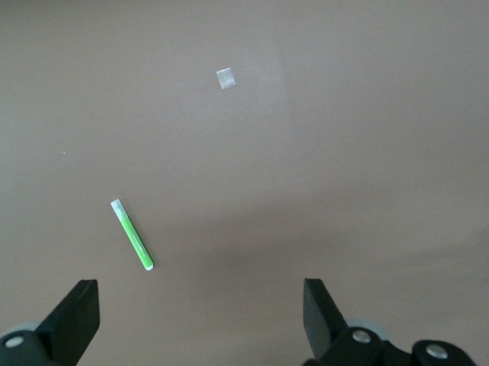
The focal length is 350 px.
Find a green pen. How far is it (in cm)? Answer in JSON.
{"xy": [131, 236], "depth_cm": 58.2}
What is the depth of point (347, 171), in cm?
55.7
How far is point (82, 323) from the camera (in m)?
0.133
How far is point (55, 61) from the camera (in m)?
0.581
